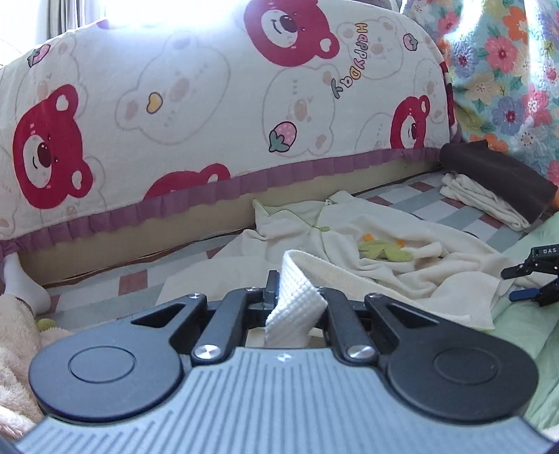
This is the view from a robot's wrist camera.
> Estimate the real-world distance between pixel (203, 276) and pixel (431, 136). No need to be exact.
About 83 centimetres
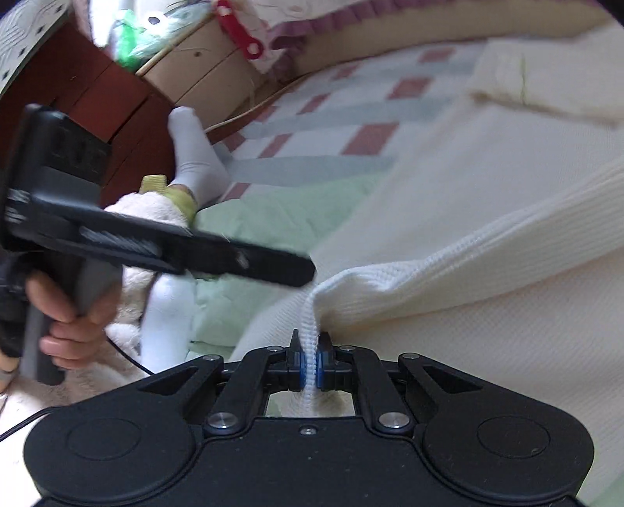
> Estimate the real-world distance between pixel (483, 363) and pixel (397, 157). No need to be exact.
About 22 centimetres
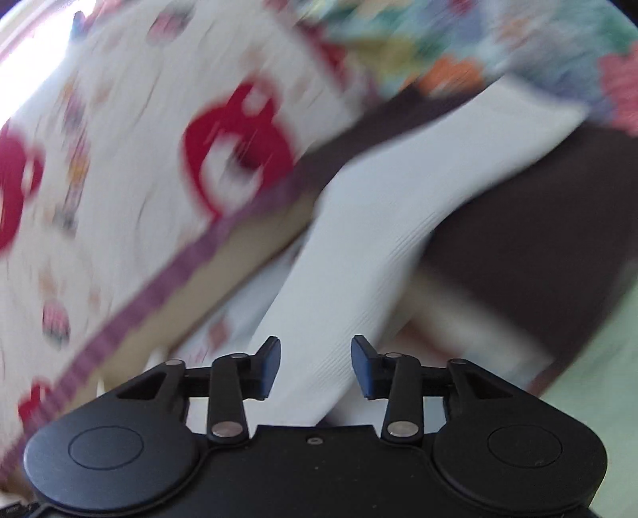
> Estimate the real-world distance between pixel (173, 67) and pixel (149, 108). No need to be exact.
About 8 centimetres
